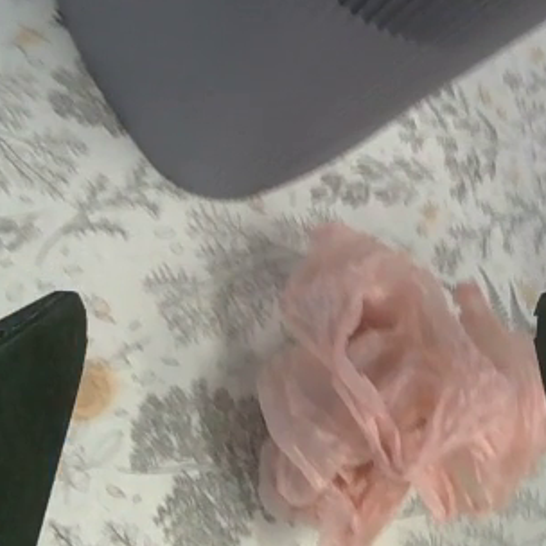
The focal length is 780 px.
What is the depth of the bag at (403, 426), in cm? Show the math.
Real span: about 13.9 cm
Edges: (267, 360), (519, 483)
Apparent span = sqrt((519 - 267)^2 + (483 - 360)^2) = 280 px
Depth = focal length * real span / apparent span = 780 * 13.9 / 280 = 38.7 cm
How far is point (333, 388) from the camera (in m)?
0.358
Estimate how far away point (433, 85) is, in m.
0.351
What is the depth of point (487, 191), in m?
0.569
